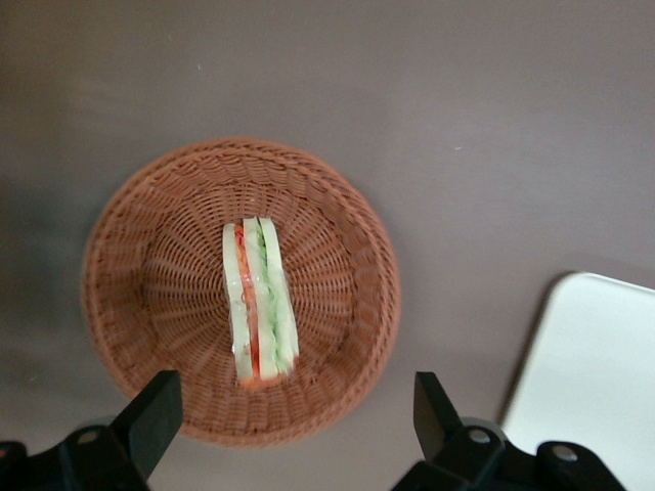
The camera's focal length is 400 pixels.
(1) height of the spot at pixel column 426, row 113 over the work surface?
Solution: 0.0 cm
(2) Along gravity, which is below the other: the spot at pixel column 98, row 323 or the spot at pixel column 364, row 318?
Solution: the spot at pixel column 364, row 318
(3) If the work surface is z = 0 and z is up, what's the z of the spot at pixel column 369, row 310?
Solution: 3.3 cm
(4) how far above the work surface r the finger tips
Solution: 25.1 cm
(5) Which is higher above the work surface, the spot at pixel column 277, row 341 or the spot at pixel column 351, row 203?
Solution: the spot at pixel column 277, row 341
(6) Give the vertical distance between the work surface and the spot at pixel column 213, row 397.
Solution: 2.4 cm
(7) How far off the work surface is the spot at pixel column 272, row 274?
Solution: 7.2 cm
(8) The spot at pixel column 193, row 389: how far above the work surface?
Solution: 2.5 cm
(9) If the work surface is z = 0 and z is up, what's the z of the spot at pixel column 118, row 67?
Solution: 0.0 cm
